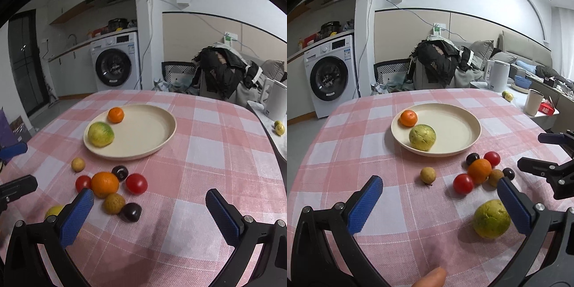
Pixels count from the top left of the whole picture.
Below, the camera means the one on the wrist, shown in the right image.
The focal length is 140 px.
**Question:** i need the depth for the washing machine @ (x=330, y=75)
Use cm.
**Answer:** Around 117.5 centimetres

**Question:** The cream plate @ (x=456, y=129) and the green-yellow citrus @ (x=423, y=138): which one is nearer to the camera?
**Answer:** The green-yellow citrus

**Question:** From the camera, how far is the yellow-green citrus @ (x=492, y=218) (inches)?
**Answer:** Around 5.6 inches

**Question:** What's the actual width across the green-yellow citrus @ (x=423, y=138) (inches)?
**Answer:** Around 2.2 inches

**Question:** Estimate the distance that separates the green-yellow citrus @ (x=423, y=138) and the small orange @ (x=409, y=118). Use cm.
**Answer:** Around 11.4 centimetres

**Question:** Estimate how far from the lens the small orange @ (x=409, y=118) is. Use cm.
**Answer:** Around 36.1 centimetres

